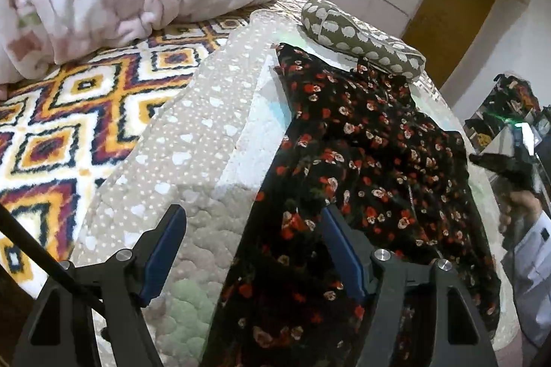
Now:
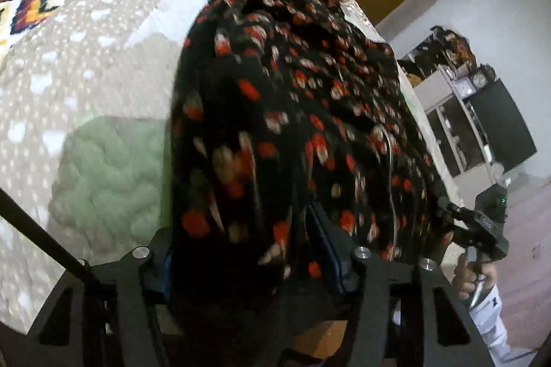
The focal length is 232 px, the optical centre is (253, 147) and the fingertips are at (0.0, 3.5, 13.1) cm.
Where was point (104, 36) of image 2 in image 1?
[188, 189]
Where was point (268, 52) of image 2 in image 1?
[340, 198]
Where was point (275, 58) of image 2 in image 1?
[347, 201]
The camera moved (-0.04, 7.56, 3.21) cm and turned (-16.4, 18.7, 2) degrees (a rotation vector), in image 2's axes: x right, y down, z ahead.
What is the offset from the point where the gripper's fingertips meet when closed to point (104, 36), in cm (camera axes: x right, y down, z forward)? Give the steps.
Match in image 1: (188, 189)
Lens distortion: too large to triangulate
Depth ≈ 14.1 cm
Right of the camera ≈ -11.9 cm
Down from the camera ≈ -8.9 cm
Offset = (right, down, depth) − fingertips = (-11.9, -8.9, 14.1) − (0.0, 3.5, 13.1) = (-11.9, -12.4, 1.0) cm
Between the fingers? no
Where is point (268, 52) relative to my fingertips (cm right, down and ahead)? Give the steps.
Match in image 1: (340, 198)
Lens distortion: too large to triangulate
Depth ≈ 20.3 cm
Right of the camera ≈ 1.4 cm
Down from the camera ≈ -8.9 cm
Offset = (right, down, depth) − fingertips = (1.4, -8.9, 20.3) − (0.0, 3.5, 13.1) = (1.4, -12.4, 7.2) cm
Between the fingers? no
